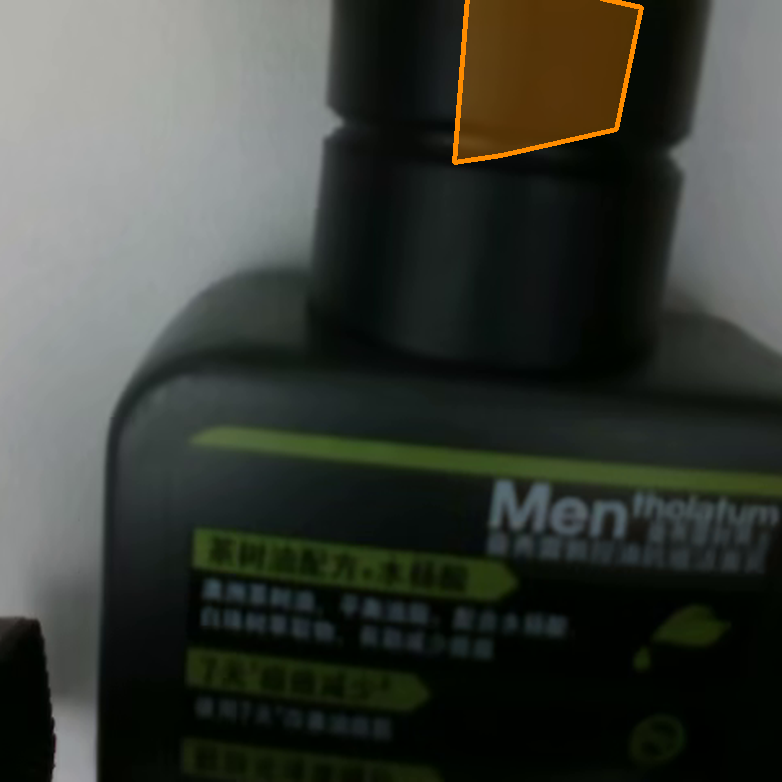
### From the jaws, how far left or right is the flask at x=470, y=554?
Right 6 mm.

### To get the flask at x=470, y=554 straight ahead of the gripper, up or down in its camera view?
Up.

